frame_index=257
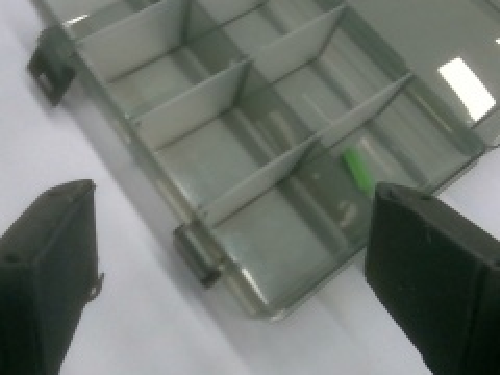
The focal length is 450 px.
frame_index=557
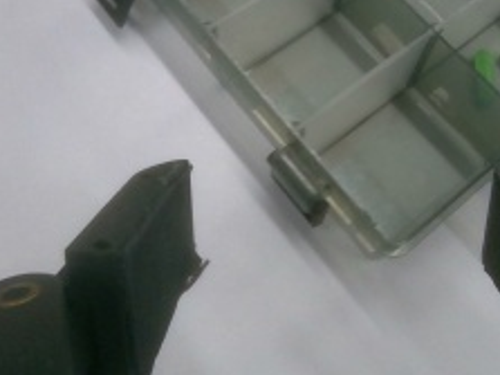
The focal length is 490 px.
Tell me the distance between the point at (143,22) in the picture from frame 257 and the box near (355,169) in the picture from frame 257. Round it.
13 centimetres.
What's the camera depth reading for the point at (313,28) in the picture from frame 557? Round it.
21 centimetres.
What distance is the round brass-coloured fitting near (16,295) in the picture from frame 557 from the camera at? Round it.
7 centimetres.
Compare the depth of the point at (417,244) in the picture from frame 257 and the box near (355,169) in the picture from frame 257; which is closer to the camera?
The point at (417,244) in the picture from frame 257.
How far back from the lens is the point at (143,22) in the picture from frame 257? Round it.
21 centimetres.
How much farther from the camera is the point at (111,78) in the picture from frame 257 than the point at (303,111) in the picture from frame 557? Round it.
3 centimetres.
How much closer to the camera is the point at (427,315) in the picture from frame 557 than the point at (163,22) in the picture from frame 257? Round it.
5 centimetres.
